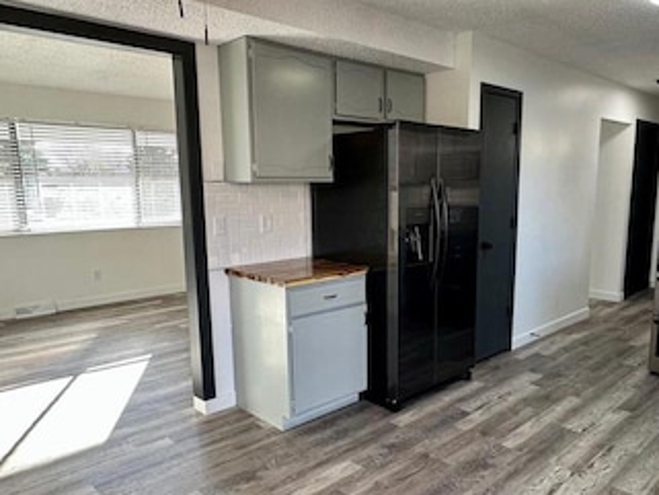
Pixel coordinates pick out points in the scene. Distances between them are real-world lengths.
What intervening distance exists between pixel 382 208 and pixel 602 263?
436 centimetres

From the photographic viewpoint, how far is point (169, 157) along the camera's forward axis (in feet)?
21.8

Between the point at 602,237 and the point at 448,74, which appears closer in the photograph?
the point at 448,74

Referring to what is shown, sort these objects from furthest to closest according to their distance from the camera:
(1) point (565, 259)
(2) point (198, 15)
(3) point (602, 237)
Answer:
(3) point (602, 237) → (1) point (565, 259) → (2) point (198, 15)

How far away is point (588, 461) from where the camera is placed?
8.27 feet

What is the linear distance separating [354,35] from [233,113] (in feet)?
2.79

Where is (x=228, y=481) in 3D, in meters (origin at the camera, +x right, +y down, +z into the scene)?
(-0.48, 1.16, 2.54)

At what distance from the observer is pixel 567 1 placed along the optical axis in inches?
118

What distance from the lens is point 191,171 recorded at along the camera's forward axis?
10.2 ft

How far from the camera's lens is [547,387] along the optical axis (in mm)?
3507

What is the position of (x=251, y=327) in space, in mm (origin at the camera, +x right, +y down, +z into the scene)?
(-456, 500, 3189)

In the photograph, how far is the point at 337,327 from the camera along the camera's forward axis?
3.14 m

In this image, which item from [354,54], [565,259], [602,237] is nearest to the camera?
[354,54]

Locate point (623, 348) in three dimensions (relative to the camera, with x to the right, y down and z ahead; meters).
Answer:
(2.62, 0.89, 4.27)

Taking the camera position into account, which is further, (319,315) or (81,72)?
(81,72)

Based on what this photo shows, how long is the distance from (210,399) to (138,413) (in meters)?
0.48

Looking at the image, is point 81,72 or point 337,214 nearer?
point 337,214

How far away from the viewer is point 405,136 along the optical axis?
10.1ft

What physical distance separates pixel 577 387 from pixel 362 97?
8.35ft

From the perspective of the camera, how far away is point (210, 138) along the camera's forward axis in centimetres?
317

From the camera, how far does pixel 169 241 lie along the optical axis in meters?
6.77

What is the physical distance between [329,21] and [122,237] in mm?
4376

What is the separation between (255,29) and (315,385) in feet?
6.61
